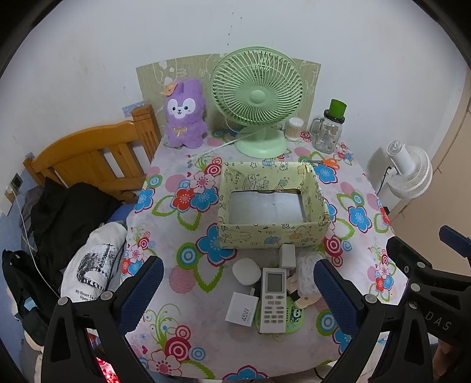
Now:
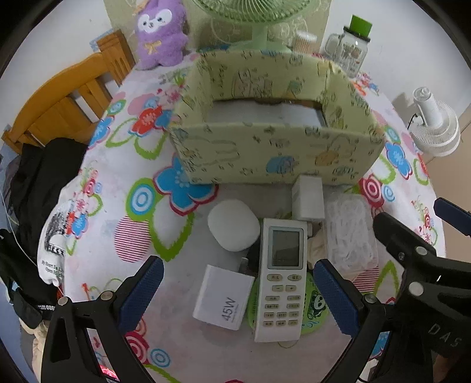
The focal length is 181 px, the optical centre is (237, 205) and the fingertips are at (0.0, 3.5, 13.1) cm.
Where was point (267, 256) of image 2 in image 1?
[265, 286]
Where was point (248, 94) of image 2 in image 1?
[253, 188]
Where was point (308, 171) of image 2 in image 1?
[287, 242]
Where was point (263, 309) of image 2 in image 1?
[264, 313]
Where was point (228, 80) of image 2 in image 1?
[241, 180]
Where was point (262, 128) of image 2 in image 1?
[262, 227]
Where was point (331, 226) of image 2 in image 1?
[301, 270]
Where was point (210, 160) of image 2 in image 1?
[235, 238]
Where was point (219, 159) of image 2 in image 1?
[240, 238]
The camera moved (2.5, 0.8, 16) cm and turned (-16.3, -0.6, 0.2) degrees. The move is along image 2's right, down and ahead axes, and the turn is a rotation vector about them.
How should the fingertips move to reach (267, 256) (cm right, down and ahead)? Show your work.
Match in image 1: (265, 286)
Lens distortion: too large to triangulate
Depth by eye ≈ 15.6 cm
Right of the camera ≈ 2.7 cm
Down from the camera ≈ 4.5 cm
Offset = (right, down, depth) - fingertips = (2.7, 4.5, 15.6) - (0.0, 3.5, 13.1) = (2.7, 1.0, 2.5) cm
Is that point where the fingertips would close? no
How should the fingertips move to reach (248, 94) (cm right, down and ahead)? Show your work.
Match in image 1: (253, 188)
Lens distortion: too large to triangulate
Depth by eye ≈ 22.8 cm
Right of the camera ≈ 1.6 cm
Down from the camera ≈ -16.3 cm
Offset = (right, down, depth) - fingertips = (1.6, -16.3, 22.8) - (0.0, 3.5, 13.1) = (1.6, -19.8, 9.7) cm
Is that point where the fingertips would close? no
